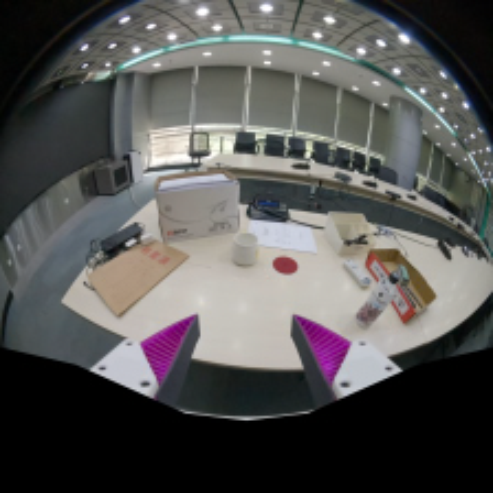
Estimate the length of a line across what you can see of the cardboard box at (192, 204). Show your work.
Physical span ≈ 30.0 cm
Opposite edges: (159, 210), (238, 198)
Apparent span = √((238 - 159)² + (210 - 198)²) = 80 px
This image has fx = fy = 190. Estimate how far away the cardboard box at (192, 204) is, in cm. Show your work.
Depth = focal length × physical span / apparent span = 190 × 30.0 / 80 = 71.2 cm
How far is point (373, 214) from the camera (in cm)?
220.6
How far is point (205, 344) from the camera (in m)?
0.412
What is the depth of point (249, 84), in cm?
367.5
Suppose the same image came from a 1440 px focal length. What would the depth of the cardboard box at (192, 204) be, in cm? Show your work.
Depth = focal length × physical span / apparent span = 1440 × 30.0 / 80 = 540.0 cm
